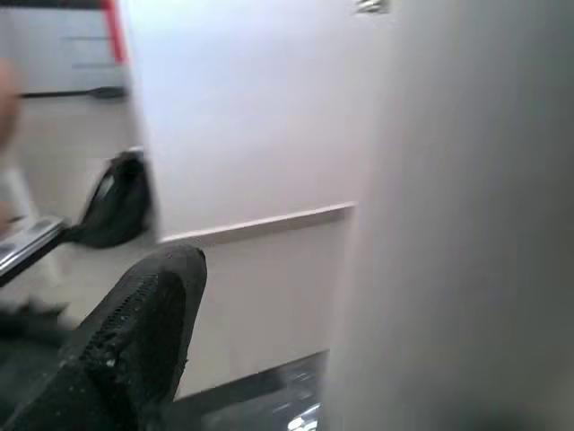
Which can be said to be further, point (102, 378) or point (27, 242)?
point (27, 242)

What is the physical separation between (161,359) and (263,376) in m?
0.151

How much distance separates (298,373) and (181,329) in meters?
0.150

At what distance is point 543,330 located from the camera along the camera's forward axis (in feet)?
0.166

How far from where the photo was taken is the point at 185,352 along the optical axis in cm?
8.3

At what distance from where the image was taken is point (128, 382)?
0.203 feet

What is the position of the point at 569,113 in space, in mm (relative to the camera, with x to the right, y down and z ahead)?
(35, -13, 44)

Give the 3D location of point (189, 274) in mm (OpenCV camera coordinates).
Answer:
(-24, 14, 87)

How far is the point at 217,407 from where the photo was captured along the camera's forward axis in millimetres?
191

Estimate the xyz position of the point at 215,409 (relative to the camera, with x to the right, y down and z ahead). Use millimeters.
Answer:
(-39, 103, 190)

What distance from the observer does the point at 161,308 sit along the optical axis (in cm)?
7.3

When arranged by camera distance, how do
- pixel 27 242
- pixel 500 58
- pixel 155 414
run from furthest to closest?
pixel 27 242 → pixel 155 414 → pixel 500 58

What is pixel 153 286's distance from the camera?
74 millimetres

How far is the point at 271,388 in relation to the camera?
7.97 inches

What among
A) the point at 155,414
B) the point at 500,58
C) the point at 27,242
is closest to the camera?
the point at 500,58

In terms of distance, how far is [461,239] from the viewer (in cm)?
5.2

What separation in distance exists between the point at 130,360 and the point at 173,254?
0.032 metres

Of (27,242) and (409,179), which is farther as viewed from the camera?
(27,242)

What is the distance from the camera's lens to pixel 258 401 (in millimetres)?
195

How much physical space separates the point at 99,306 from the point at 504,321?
0.071 m
